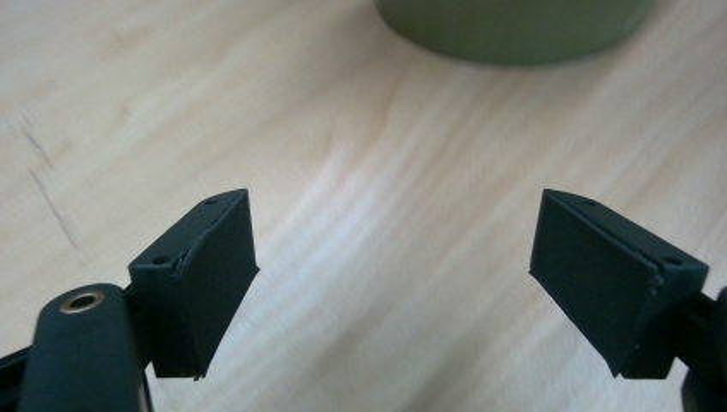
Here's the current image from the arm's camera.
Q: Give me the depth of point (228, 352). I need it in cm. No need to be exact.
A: Maybe 13 cm.
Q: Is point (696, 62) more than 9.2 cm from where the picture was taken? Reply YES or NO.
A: YES
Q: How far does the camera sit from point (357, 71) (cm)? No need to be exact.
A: Maybe 20 cm.
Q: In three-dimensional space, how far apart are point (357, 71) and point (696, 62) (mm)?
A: Roughly 168 mm.
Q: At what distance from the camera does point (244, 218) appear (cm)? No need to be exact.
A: 10 cm or so.
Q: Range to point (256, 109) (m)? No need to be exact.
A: Looks like 0.19 m.
